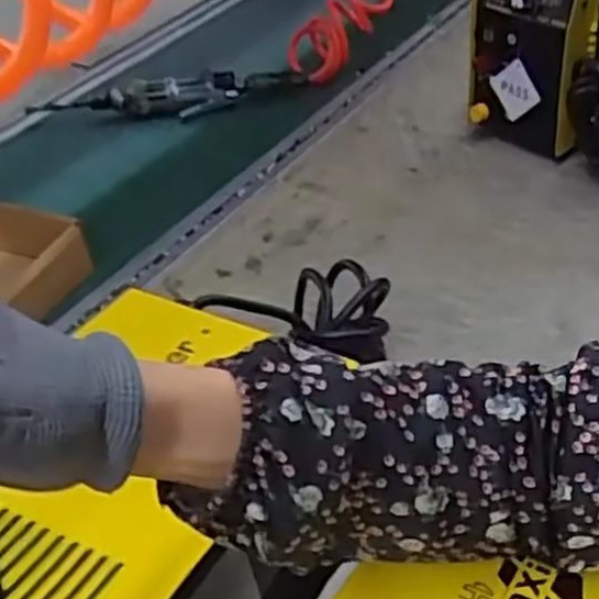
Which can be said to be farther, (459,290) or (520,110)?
(520,110)

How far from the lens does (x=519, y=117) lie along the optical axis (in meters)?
1.00

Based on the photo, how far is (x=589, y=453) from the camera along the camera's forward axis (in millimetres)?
349

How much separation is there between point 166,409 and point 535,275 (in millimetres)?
590

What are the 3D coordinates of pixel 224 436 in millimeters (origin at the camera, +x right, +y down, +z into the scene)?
(-27, 51, 316)

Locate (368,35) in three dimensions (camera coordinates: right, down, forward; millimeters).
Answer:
(102, -365, 1256)

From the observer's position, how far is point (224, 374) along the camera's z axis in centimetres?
32.3

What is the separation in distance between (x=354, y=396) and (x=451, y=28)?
1.06 meters

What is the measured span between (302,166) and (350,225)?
5.00 inches

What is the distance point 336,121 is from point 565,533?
0.81 meters

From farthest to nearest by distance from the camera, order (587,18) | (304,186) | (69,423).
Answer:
(304,186) > (587,18) > (69,423)

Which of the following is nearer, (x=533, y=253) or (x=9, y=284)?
(x=533, y=253)

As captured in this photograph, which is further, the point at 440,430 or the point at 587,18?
the point at 587,18

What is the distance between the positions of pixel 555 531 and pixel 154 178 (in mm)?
832

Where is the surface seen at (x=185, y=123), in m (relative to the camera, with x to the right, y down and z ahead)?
(-0.138, -0.215, 1.137)

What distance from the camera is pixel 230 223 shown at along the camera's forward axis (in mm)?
922

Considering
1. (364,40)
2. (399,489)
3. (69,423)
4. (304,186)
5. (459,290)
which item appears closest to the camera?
(69,423)

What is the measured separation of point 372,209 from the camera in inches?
36.61

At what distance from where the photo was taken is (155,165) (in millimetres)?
1110

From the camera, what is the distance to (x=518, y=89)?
38.46 inches

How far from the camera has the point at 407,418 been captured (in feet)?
1.16

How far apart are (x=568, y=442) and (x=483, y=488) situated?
4.3cm

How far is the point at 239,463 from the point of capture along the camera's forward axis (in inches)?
12.49
